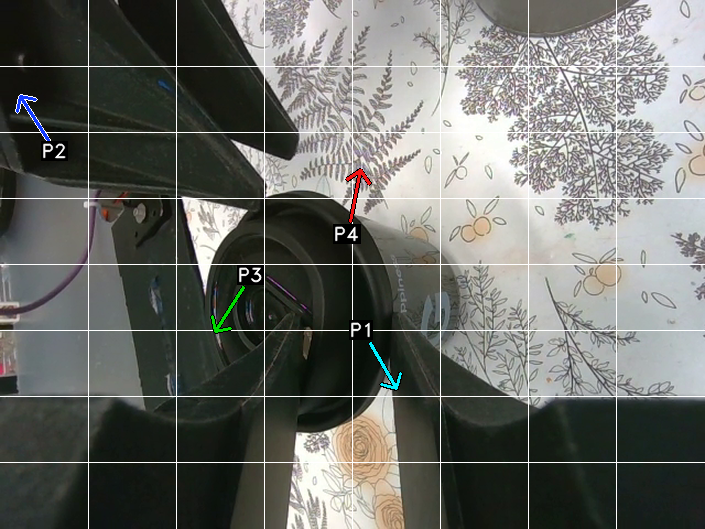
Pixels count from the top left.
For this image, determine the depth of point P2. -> Somewhere near 13.0 cm.
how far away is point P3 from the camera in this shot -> It's roughly 17.2 cm from the lens.
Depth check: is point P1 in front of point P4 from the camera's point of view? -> yes
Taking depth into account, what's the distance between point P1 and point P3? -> approx 10.8 cm
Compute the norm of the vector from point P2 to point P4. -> About 17.6 cm apart.
